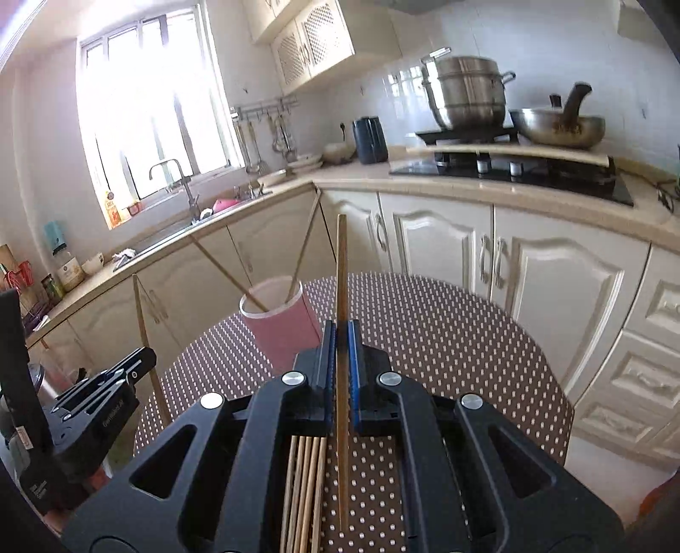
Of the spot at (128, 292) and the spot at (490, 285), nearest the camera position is the spot at (490, 285).
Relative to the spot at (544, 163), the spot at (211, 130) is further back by 779 mm.
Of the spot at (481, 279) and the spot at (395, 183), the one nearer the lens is the spot at (481, 279).
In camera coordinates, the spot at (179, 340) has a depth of 935 mm.
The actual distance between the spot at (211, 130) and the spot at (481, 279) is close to 1654 mm.
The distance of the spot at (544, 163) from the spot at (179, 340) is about 1513 mm.
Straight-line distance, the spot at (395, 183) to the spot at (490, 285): 412 mm.
